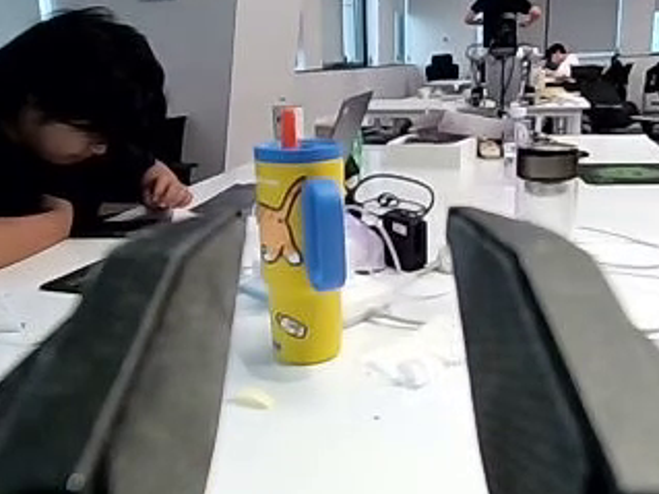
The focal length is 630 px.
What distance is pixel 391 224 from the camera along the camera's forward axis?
84.6 cm

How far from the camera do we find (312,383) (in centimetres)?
56.6

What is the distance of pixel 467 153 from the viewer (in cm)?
163.0

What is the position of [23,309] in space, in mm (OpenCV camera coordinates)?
(-365, 73, 753)

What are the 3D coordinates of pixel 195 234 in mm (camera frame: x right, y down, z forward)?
(-17, -2, 81)

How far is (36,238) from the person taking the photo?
966 mm

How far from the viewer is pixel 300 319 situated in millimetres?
586

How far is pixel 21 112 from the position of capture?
3.216ft

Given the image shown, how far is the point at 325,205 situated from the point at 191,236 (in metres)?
0.434

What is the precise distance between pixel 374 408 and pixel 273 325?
13.5cm

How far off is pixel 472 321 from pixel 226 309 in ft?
0.111

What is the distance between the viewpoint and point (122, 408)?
2.32 inches

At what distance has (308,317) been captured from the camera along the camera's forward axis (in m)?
0.585

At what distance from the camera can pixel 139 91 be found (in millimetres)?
1001

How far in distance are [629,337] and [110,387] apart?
0.051 m

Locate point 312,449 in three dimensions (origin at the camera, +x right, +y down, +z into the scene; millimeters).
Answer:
(-12, 148, 470)
